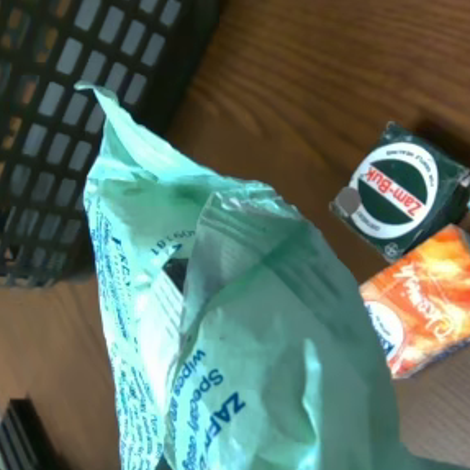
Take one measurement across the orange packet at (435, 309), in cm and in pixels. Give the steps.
Real span ≈ 5.3 cm
Edge pixels: (403, 256), (458, 346)
Apparent span = √((458 − 403)² + (346 − 256)²) = 105 px
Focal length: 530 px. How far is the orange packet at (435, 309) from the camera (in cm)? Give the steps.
Distance = focal length × real span ÷ apparent span = 530 × 5.3 ÷ 105 = 26.8 cm
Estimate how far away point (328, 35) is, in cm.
38.5
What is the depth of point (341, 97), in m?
0.368
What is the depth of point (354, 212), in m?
0.318
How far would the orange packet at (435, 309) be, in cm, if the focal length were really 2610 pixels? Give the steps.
Distance = focal length × real span ÷ apparent span = 2610 × 5.3 ÷ 105 = 131.7 cm
